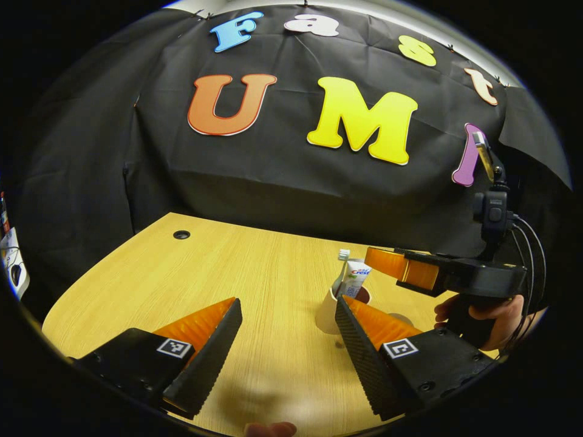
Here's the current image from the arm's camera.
In the comparison between the desktop near <246, 267> and the surface at <453, 215>, the closer to the camera is the desktop near <246, 267>.
The surface at <243, 352> has a depth from the camera of 227 mm.
The straight-line distance between the desktop near <246, 267> and the surface at <453, 215> is 834 mm.
From the viewpoint of this photo, the surface at <139, 236> is 433 mm away.
